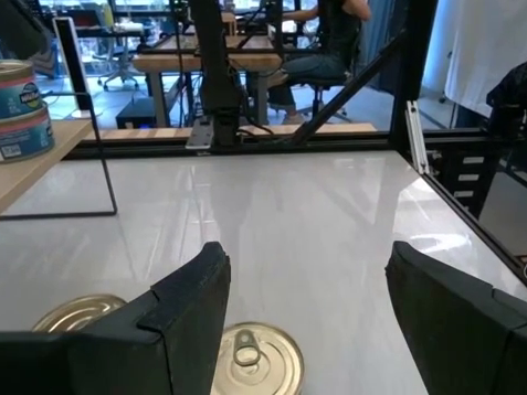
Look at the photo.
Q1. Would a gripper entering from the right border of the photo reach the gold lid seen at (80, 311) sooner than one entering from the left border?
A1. no

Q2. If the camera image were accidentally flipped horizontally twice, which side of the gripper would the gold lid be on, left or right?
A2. left

